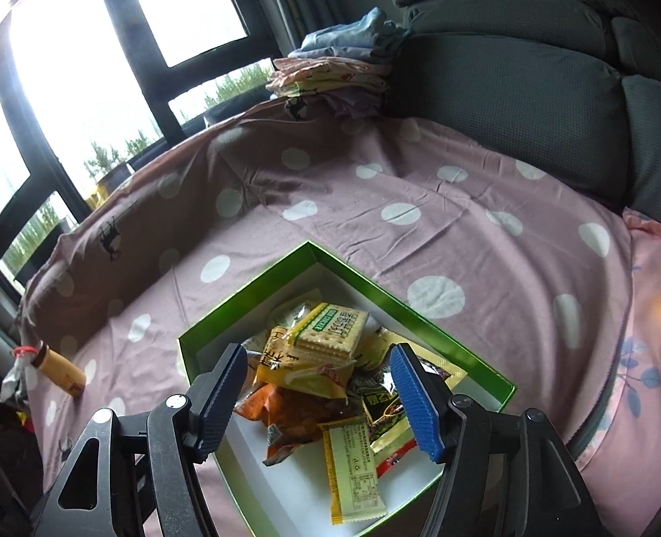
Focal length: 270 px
Is it more than 38 centimetres from the camera to the yellow packet seen at <296, 368>? (Y/N) -> N
Which one is deeper in the image, the dark packet seen at <384, 412> or the cracker pack seen at <331, 332>? Answer in a sentence. -> That's the cracker pack.
Which is nearer to us in this shot, the spot at pixel <401, 55> or the long yellow bar seen at <353, 469>? Tell me briefly. -> the long yellow bar seen at <353, 469>
Would you say the spot at pixel <510, 182> or the spot at pixel <395, 340> is farther from the camera? Answer in a sentence. -> The spot at pixel <510, 182> sits farther back.
